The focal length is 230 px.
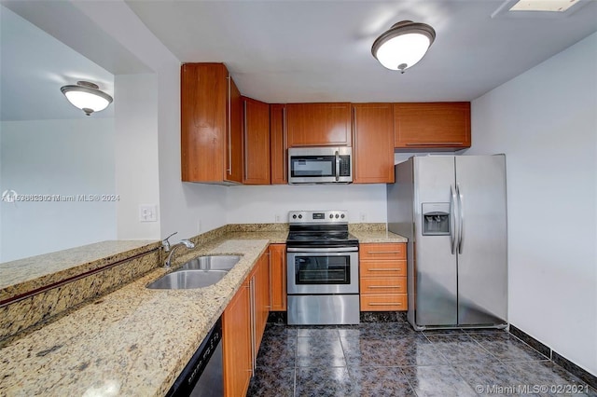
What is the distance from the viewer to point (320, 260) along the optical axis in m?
2.48

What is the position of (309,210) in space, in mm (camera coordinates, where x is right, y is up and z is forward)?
(142, -154, 3084)

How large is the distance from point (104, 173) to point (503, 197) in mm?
4706

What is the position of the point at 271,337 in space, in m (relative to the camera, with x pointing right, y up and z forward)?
(-0.26, -1.36, 2.27)

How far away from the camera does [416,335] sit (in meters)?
2.28

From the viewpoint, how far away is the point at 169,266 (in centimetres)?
154

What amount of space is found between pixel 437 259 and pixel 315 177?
1488 millimetres

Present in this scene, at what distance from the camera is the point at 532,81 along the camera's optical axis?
2037mm

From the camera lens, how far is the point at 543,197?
1.95 metres

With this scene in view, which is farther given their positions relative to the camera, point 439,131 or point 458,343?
point 439,131

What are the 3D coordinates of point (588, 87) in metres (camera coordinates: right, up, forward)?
(2.04, 0.78, 1.64)

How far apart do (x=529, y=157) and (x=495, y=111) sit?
25.2 inches

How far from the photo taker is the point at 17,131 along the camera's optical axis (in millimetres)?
3094

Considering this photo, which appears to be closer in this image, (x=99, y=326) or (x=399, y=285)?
(x=99, y=326)

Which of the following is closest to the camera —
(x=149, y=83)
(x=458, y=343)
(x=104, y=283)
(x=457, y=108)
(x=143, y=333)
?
(x=143, y=333)

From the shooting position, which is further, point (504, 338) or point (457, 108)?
point (457, 108)

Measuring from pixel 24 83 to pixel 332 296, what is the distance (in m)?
3.61

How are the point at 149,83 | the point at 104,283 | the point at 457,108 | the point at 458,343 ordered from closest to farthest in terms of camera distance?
the point at 104,283, the point at 149,83, the point at 458,343, the point at 457,108

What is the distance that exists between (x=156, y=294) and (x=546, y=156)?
9.68 ft

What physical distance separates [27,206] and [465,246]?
17.5ft

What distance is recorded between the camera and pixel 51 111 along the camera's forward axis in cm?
285

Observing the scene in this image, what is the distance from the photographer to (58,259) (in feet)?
3.67

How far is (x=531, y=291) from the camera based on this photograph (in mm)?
2047
